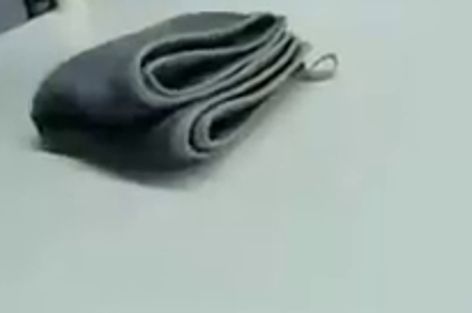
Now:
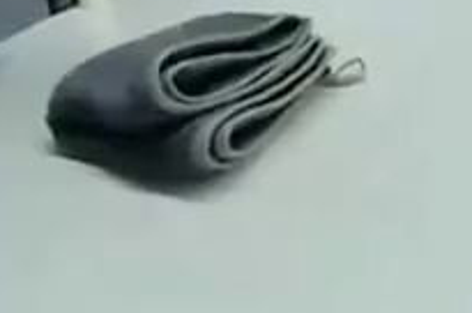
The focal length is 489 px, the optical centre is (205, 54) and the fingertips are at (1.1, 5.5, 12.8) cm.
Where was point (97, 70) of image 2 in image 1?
[80, 66]
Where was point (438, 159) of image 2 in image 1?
[410, 147]
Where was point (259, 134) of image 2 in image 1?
[236, 126]
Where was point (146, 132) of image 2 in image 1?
[128, 124]
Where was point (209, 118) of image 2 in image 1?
[188, 110]
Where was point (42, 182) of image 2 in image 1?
[27, 177]
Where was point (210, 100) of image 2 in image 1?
[189, 93]
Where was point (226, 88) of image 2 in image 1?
[205, 82]
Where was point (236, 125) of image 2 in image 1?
[214, 117]
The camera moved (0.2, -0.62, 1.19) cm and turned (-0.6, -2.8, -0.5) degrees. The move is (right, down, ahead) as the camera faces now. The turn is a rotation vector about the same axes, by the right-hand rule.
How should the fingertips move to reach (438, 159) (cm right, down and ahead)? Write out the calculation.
Same point in image 1: (410, 147)
Lens distortion: too large to triangulate
Estimated depth: about 26.8 cm
Right of the camera: about 14.1 cm
Down from the camera: about 6.4 cm
From the fingertips = (right, down, depth) - fingertips = (14.1, 6.4, 26.8) - (1.1, 5.5, 12.8) = (13.0, 0.9, 14.0) cm
Would the fingertips close on that exact spot? no
